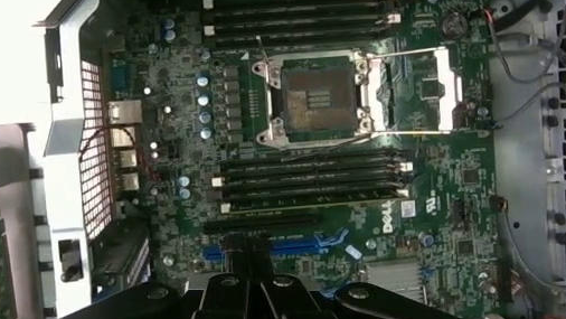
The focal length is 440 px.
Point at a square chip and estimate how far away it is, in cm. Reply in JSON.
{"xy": [318, 96], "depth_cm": 35.2}
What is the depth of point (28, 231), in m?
0.37
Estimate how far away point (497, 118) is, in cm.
36.6
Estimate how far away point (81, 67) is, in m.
0.22
